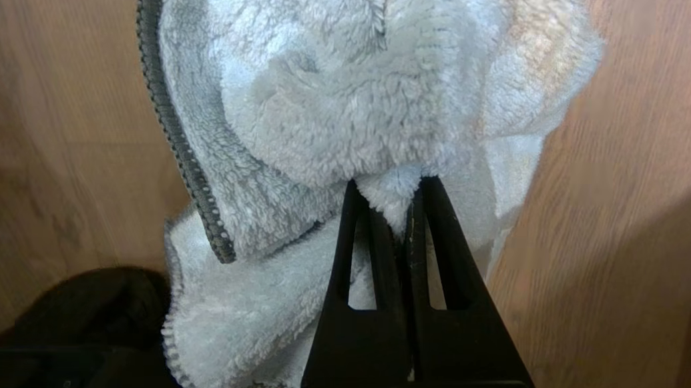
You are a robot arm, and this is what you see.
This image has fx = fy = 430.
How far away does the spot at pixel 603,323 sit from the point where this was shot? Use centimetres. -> From where the picture was taken, the spot at pixel 603,323 is about 52.6 centimetres away.
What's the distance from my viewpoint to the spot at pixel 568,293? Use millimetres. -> The range from the camera to the spot at pixel 568,293 is 508 millimetres.
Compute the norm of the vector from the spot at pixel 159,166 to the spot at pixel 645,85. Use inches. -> The spot at pixel 645,85 lies at a distance from the spot at pixel 159,166 of about 20.1 inches.
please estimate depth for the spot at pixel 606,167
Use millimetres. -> In camera coordinates, the spot at pixel 606,167 has a depth of 440 millimetres.
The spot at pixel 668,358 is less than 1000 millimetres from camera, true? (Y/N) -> Y
